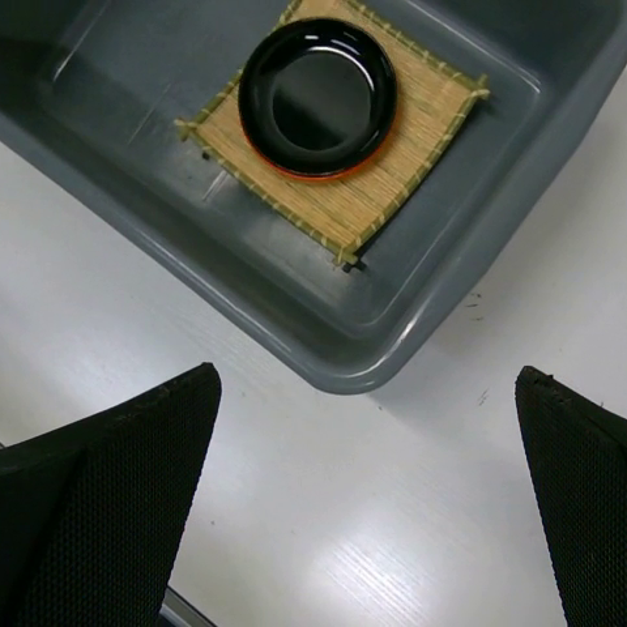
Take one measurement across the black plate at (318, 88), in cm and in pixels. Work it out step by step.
True size ≈ 14.9 cm
Edges: (239, 97), (396, 97)
Size in the image = 396 − 239 = 157 px
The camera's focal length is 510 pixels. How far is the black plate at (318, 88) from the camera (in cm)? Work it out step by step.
Distance = focal length × true size / size in the image = 510 × 14.9 / 157 = 48.4 cm
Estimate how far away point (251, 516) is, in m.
0.50
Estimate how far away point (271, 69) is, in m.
0.49
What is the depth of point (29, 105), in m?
0.50
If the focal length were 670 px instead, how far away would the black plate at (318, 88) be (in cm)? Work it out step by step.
Distance = focal length × true size / size in the image = 670 × 14.9 / 157 = 63.6 cm
